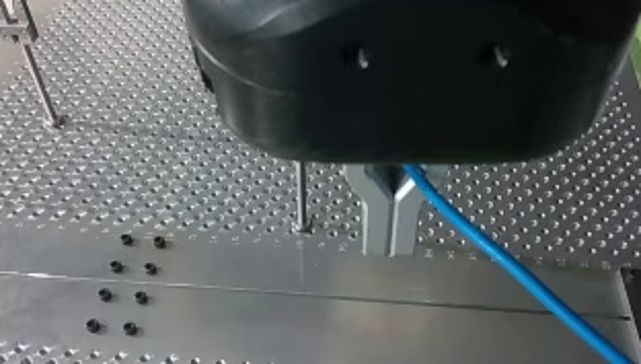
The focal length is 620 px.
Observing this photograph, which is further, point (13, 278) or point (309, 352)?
point (13, 278)

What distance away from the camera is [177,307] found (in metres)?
0.528

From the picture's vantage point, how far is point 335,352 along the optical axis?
499 millimetres

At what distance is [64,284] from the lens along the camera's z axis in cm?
54.3

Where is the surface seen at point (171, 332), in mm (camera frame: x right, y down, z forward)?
(-122, 123, 512)

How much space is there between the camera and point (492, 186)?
0.625 meters

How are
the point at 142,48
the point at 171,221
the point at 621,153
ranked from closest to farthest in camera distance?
the point at 171,221 → the point at 621,153 → the point at 142,48

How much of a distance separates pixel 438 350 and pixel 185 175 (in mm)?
302

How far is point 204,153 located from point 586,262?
38.9 cm

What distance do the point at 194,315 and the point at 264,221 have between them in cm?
11.5

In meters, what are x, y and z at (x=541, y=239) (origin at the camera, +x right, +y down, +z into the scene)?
(0.207, 0.054, 0.579)

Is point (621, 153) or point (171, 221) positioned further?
point (621, 153)

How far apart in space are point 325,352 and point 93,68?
0.458 meters

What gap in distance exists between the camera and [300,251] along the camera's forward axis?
22.36 inches

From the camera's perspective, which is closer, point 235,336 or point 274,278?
point 235,336

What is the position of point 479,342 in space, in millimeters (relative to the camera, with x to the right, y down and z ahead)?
(130, 131, 504)

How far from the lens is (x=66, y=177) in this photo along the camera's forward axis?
0.630 meters

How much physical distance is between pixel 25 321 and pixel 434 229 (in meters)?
0.363

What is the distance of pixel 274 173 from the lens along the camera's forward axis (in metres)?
0.636

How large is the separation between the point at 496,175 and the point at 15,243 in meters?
0.463

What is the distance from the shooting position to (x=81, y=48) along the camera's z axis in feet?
2.555

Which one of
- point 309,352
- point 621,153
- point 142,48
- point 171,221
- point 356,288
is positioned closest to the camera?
point 309,352

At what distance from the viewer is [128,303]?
53.0 cm
